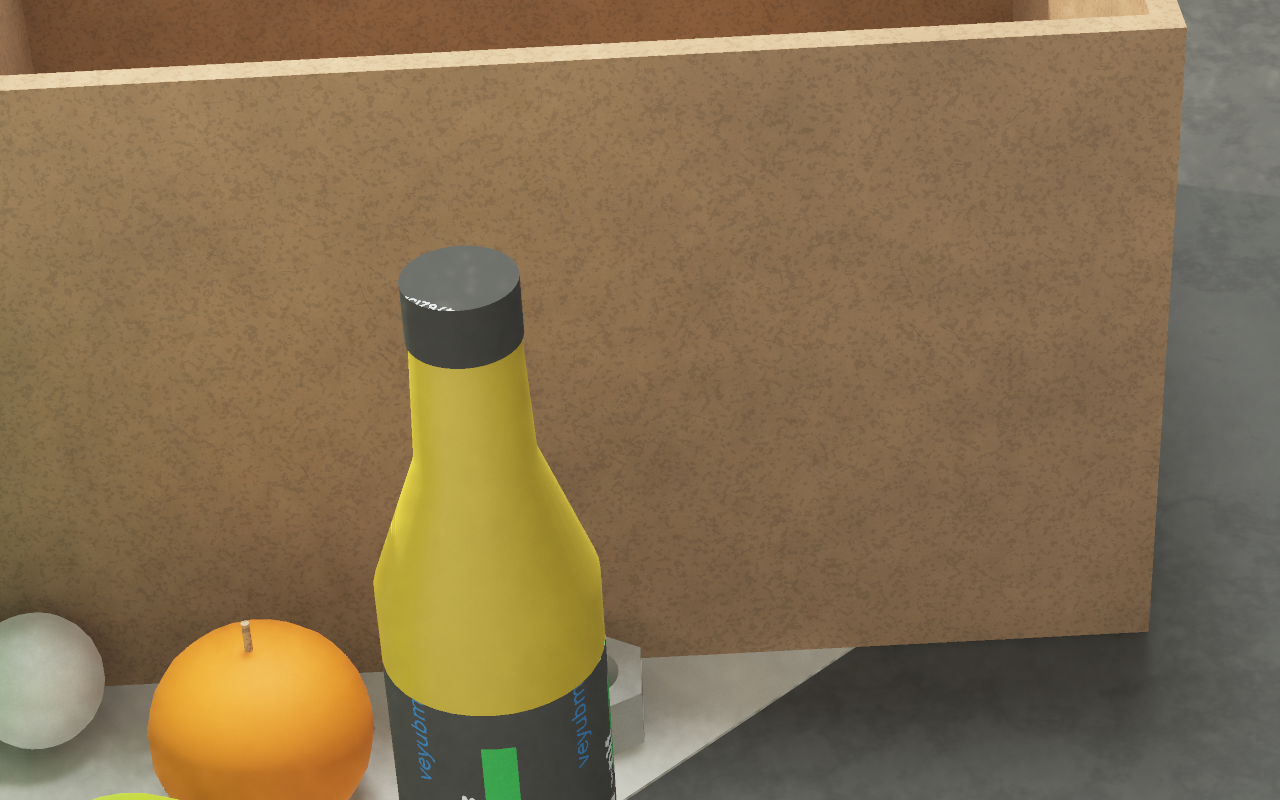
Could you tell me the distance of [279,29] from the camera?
1.179 metres

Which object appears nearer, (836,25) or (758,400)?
(758,400)

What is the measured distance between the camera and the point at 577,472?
0.943 m

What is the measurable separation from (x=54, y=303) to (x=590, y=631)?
0.213 m

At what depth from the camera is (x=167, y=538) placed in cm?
95.4

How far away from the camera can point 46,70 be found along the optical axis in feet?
3.891

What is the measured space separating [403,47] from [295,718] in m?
0.375

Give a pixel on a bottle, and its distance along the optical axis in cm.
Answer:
[486, 564], 77.1 cm

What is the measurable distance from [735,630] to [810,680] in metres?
0.029

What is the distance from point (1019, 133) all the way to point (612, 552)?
19.1 centimetres

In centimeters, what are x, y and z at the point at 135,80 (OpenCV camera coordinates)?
(-14.3, -9.1, 86.3)

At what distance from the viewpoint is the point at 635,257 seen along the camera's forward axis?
89.9 centimetres

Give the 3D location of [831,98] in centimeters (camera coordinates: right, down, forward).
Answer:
(5.5, -8.6, 87.0)

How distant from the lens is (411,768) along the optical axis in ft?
2.674

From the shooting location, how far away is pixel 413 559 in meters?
0.778

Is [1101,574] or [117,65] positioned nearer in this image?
[1101,574]

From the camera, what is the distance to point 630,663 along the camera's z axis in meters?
0.953
